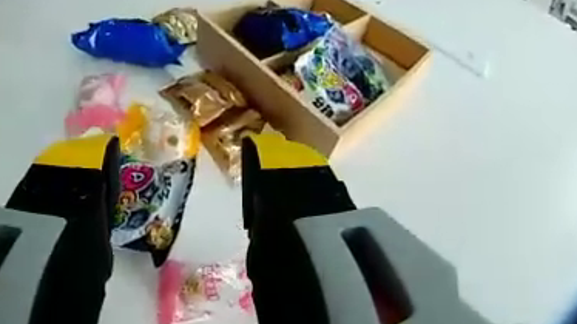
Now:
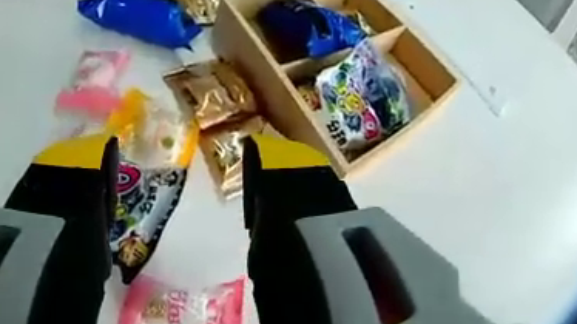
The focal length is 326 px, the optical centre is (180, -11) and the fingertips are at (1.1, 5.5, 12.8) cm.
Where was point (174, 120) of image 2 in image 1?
[175, 121]
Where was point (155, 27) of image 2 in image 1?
[143, 48]
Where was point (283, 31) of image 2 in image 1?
[259, 34]
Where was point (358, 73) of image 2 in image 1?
[331, 54]
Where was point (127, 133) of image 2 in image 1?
[134, 139]
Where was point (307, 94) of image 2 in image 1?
[290, 79]
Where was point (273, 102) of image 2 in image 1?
[261, 96]
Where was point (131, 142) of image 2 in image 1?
[140, 146]
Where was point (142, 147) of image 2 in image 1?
[150, 148]
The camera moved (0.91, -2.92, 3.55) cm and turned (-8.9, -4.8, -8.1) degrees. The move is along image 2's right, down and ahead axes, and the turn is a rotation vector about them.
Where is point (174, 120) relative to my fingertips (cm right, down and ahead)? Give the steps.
In image 1: (175, 121)
Lens distortion: small
Corrected for the turn = (175, 121) rotated by (8.9, 4.8, 8.1) degrees = (188, 65)
Shift in y = 65 − 120 = -55 px
Pixels from centre = 65 − (-11) = 76 px
Depth = (focal length × move down − pixels from centre × move ahead) ÷ shift = (326 × (-2.92) − 76 × 3.55) ÷ (-55) = (-951.92 − 269.8) ÷ (-55) = -1221.72 ÷ (-55) = 22.2 cm
Right of the camera ≈ -0.4 cm
Down from the camera ≈ 9.5 cm
From the fingertips = (right, down, depth) − fingertips = (-0.4, 9.5, 22.2) − (1.1, 5.5, 12.8) = (-1.5, 4.0, 9.4) cm
Between the fingers? no
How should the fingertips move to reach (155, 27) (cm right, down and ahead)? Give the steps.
In image 1: (143, 48)
Lens distortion: small
Corrected for the turn = (143, 48) rotated by (8.9, 4.8, 8.1) degrees = (167, -7)
Shift in y = -7 − 27 = -34 px
Pixels from centre = -7 − (-11) = 4 px
Depth = (focal length × move down − pixels from centre × move ahead) ÷ shift = (326 × (-2.92) − 4 × 3.55) ÷ (-34) = (-951.92 − 14.2) ÷ (-34) = -966.12 ÷ (-34) = 28.4 cm
Right of the camera = (x − centre x) × depth ÷ focal length = (155 − 180) × 28.4 ÷ 326 = -2.2 cm
Down from the camera = (y − centre y) × depth ÷ focal length = (27 − (-11)) × 28.4 ÷ 326 = 3.3 cm
From the fingertips = (right, down, depth) − fingertips = (-2.2, 3.3, 28.4) − (1.1, 5.5, 12.8) = (-3.3, -2.2, 15.6) cm
Between the fingers? no
